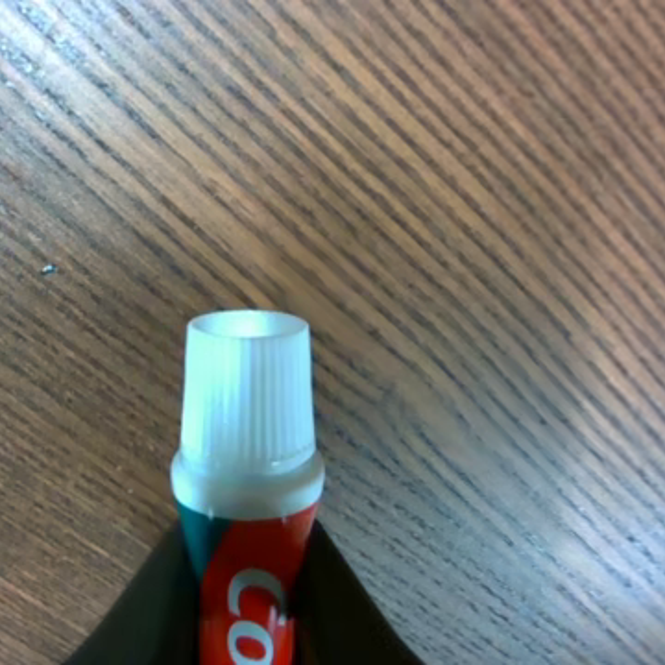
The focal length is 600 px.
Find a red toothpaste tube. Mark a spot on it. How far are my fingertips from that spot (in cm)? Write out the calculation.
Where the fingertips would meet: at (245, 546), depth: about 9.5 cm
Red toothpaste tube: at (248, 468), depth: about 7.3 cm
Forward = object depth - fingertip depth = 7.3 - 9.5 = -2.2 cm
Right of the fingertips: about 0.1 cm
Down from the fingertips: about -1.7 cm
Distance = sqrt(forward^2 + right^2 + down^2) = sqrt((-2.2)^2 + 0.1^2 + (-1.7)^2) = 2.8 cm
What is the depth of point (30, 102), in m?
0.081
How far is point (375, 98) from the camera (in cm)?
8.4
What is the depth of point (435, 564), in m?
0.103
